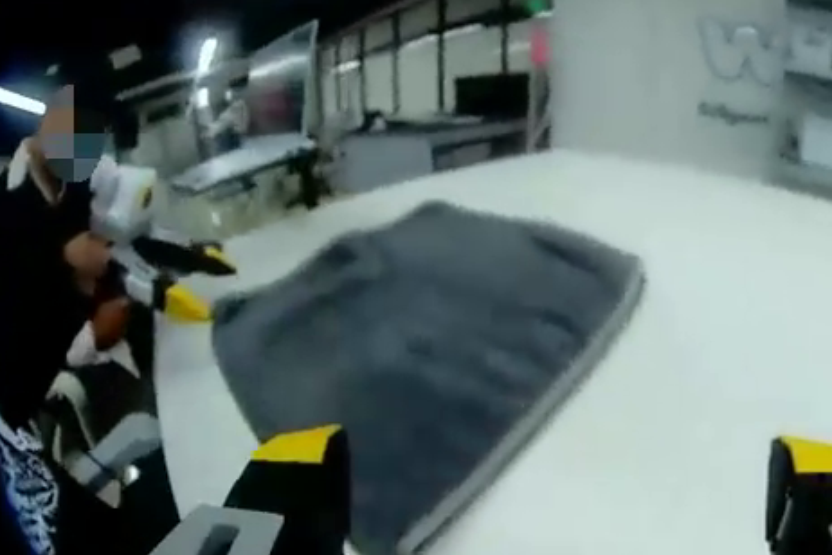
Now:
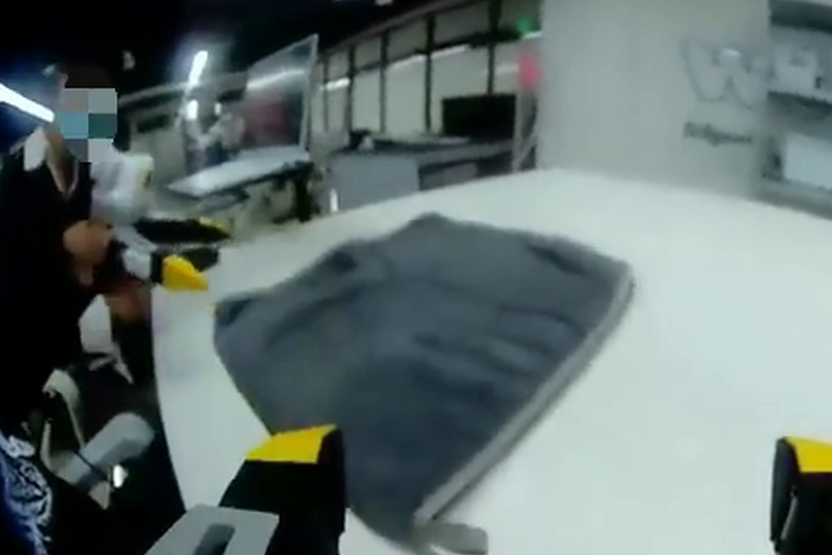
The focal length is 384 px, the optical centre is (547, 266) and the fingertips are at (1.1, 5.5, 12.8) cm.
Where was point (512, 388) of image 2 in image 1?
[508, 400]
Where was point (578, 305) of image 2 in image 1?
[584, 304]
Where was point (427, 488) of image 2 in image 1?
[414, 515]
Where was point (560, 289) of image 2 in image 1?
[565, 286]
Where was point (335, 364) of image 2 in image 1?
[329, 369]
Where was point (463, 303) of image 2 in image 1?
[462, 302]
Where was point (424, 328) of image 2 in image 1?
[420, 330]
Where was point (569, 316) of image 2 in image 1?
[574, 317]
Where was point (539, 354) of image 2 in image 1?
[539, 360]
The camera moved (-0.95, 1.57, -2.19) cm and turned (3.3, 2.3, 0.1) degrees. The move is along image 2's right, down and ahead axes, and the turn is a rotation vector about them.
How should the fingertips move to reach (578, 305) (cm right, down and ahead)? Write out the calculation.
Match in image 1: (584, 304)
Lens distortion: small
Corrected for the turn = (584, 304) rotated by (-3.3, -2.3, -0.1) degrees = (569, 326)
Shift in y = 326 − 305 = 21 px
Pixels from centre = 326 − 266 = 60 px
Depth = (focal length × move down − pixels from centre × move ahead) / shift = (384 × 1.57 − 60 × (-2.19)) / 21 = (602.88 − (-131.4)) / 21 = 734.28 / 21 = 35.0 cm
Right of the camera = (x − centre x) × depth / focal length = (578 − 547) × 35.0 / 384 = 2.8 cm
Down from the camera = (y − centre y) × depth / focal length = (305 − 266) × 35.0 / 384 = 3.6 cm
From the fingertips = (right, down, depth) − fingertips = (2.8, 3.6, 35.0) − (1.1, 5.5, 12.8) = (1.7, -1.9, 22.2) cm
Would the fingertips close on that exact spot? no
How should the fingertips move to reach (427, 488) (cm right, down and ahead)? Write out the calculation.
Match in image 1: (414, 515)
Lens distortion: too large to triangulate
Depth ≈ 15.7 cm
Right of the camera ≈ -5.8 cm
Down from the camera ≈ 10.8 cm
From the fingertips = (right, down, depth) − fingertips = (-5.8, 10.8, 15.7) − (1.1, 5.5, 12.8) = (-6.9, 5.3, 2.9) cm
Would the fingertips close on that exact spot? no
